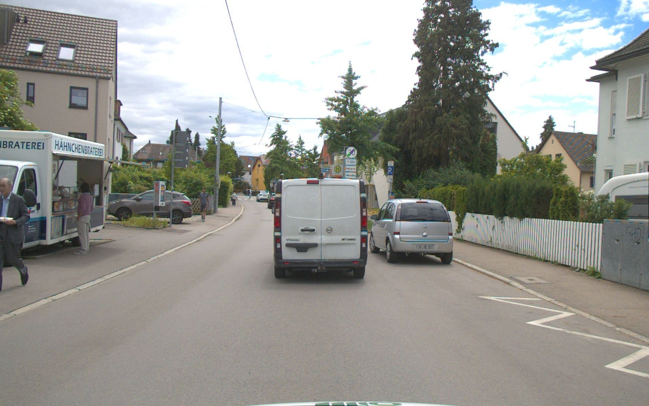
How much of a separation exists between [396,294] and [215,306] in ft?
9.94

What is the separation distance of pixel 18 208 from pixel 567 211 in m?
12.0

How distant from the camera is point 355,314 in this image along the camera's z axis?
754cm

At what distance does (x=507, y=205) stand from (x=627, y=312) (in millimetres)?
9079

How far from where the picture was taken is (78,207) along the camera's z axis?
1438 cm

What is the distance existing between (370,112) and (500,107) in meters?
29.3

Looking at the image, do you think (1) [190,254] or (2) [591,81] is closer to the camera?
(1) [190,254]

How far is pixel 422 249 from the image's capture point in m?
13.8

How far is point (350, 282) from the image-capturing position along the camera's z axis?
10466 mm

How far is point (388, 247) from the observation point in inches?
569

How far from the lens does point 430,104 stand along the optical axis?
105 feet

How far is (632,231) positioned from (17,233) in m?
11.0

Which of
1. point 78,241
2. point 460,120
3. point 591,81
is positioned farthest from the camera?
point 460,120

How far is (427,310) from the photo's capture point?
789cm

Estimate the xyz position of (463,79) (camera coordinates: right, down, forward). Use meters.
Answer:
(7.69, -6.57, 31.36)

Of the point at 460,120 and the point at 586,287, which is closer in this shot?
the point at 586,287

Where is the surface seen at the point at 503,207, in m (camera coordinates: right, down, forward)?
(5.49, 0.23, 17.29)

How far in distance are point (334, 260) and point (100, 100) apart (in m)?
29.9

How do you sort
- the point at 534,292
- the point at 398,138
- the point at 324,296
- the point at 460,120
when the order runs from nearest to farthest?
the point at 324,296 → the point at 534,292 → the point at 460,120 → the point at 398,138

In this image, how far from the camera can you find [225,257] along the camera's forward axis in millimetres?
14725

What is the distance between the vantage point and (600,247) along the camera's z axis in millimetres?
11822

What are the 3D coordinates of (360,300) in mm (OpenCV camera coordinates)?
(490, 1533, 8726)

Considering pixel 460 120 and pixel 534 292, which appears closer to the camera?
pixel 534 292
